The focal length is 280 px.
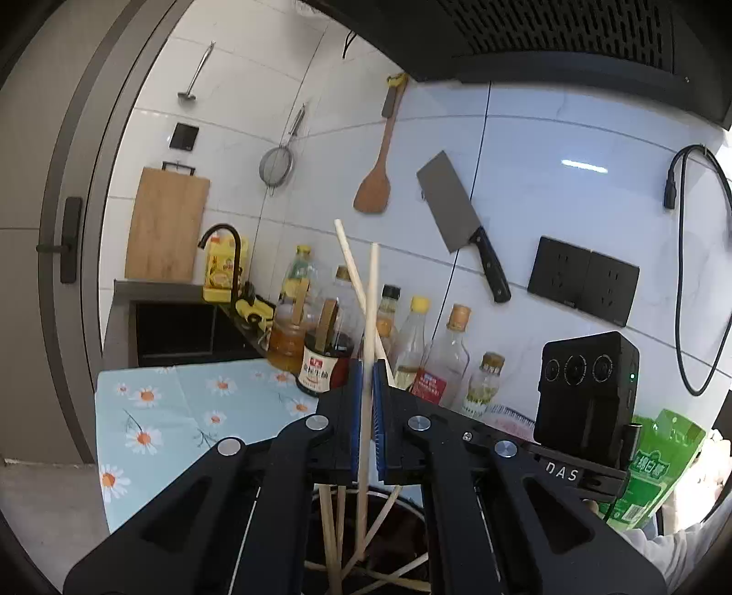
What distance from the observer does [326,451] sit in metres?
0.072

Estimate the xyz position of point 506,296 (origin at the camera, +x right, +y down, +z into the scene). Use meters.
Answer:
(0.217, -0.002, 0.397)

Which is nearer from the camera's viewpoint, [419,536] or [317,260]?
[419,536]

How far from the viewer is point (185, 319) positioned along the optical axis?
810mm

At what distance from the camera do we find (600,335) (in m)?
0.138

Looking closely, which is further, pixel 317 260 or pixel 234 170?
pixel 234 170

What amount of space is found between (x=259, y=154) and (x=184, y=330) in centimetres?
68.3

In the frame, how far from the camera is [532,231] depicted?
1.233 ft

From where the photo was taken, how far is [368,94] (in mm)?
623

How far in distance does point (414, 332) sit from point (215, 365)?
16.32 inches

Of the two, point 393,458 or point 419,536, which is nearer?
point 393,458

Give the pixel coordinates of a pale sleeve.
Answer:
(686, 540)

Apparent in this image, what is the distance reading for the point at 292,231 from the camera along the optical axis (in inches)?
32.68

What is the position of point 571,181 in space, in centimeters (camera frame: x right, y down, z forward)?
(32.0, -18.1, 32.4)

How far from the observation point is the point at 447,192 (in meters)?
0.468

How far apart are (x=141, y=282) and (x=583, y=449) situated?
107.8cm

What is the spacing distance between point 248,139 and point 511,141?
2.858ft

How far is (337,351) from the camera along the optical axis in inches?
20.61
